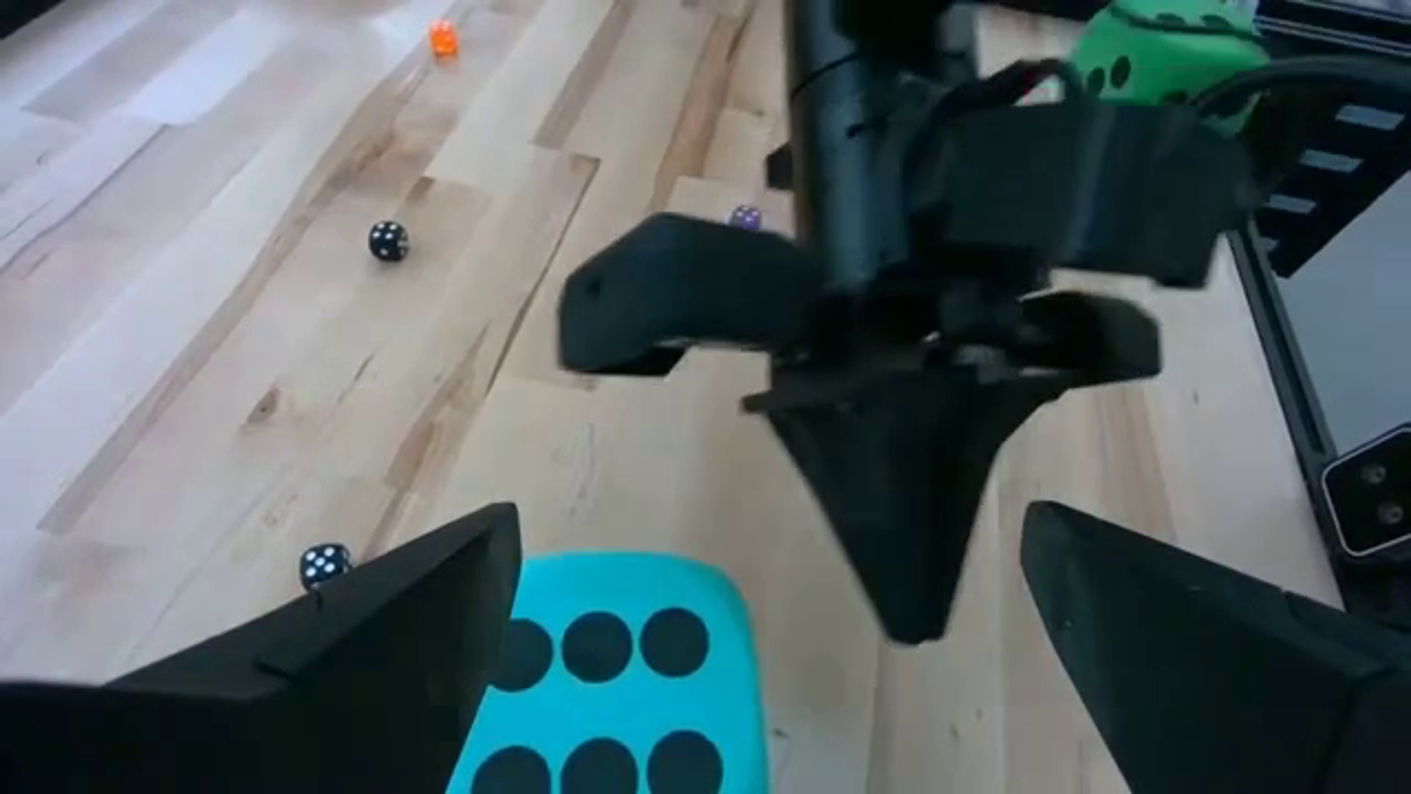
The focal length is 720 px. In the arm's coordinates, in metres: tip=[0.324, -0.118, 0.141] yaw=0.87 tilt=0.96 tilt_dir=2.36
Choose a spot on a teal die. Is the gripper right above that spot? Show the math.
Teal die: at (625, 706)
Going straight down, the gripper lands at: (694, 725)
Offset right in the image ≈ -0.023 m
Offset up in the image ≈ 0.005 m
Image right, in the arm's axes = (cos(yaw), sin(yaw)) = (cos(0.87), sin(0.87)) = (0.645, 0.764)
Image up, in the arm's axes = (-sin(yaw), cos(yaw)) = (-0.764, 0.645)
Move = offset right · image right + offset up · image up = -0.023 · (0.645, 0.764) + 0.005 · (-0.764, 0.645) = (-0.019, -0.014) m
Goal = tip + move = (0.324, -0.118) + (-0.019, -0.014) = (0.305, -0.132) m
Length of the move = √((-0.019)² + (-0.014)²) = 0.024 m
Lined up (within 0.02 m)? 0.024 ≥ 0.02, so no
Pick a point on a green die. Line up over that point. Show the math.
Green die: at (1149, 65)
Going straight down, the gripper lands at: (694, 725)
Offset right in the image ≈ 0.242 m
Offset up in the image ≈ 0.329 m
Image right, in the arm's axes = (cos(yaw), sin(yaw)) = (cos(0.87), sin(0.87)) = (0.645, 0.764)
Image up, in the arm's axes = (-sin(yaw), cos(yaw)) = (-0.764, 0.645)
Move = offset right · image right + offset up · image up = 0.242 · (0.645, 0.764) + 0.329 · (-0.764, 0.645) = (-0.095, 0.397) m
Goal = tip + move = (0.324, -0.118) + (-0.095, 0.397) = (0.229, 0.279) m
Length of the move = √((-0.095)² + 0.397²) = 0.408 m
Lined up to begin with (within 0.02 m)? 0.408 ≥ 0.02, so no
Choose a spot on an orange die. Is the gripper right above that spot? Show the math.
Orange die: at (444, 54)
Going straight down, the gripper lands at: (694, 725)
Offset right in the image ≈ -0.163 m
Offset up in the image ≈ 0.387 m
Image right, in the arm's axes = (cos(yaw), sin(yaw)) = (cos(0.87), sin(0.87)) = (0.645, 0.764)
Image up, in the arm's axes = (-sin(yaw), cos(yaw)) = (-0.764, 0.645)
Move = offset right · image right + offset up · image up = -0.163 · (0.645, 0.764) + 0.387 · (-0.764, 0.645) = (-0.401, 0.125) m
Goal = tip + move = (0.324, -0.118) + (-0.401, 0.125) = (-0.077, 0.007) m
Length of the move = √((-0.401)² + 0.125²) = 0.420 m
Lined up (within 0.02 m)? 0.420 ≥ 0.02, so no
